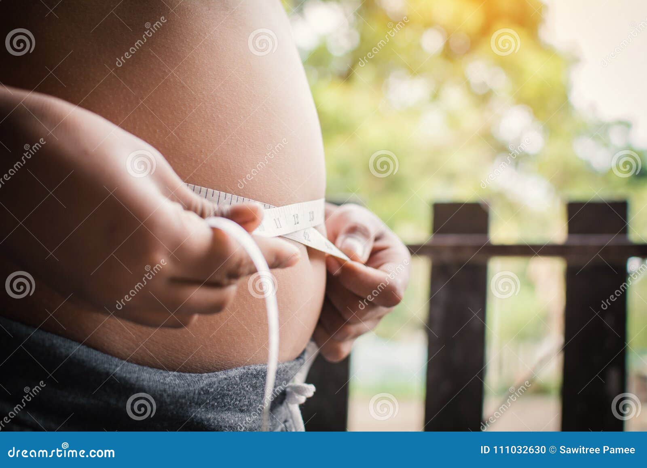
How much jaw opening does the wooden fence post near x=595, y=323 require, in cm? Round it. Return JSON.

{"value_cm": 10}

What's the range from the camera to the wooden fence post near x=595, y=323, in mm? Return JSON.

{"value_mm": 1209}

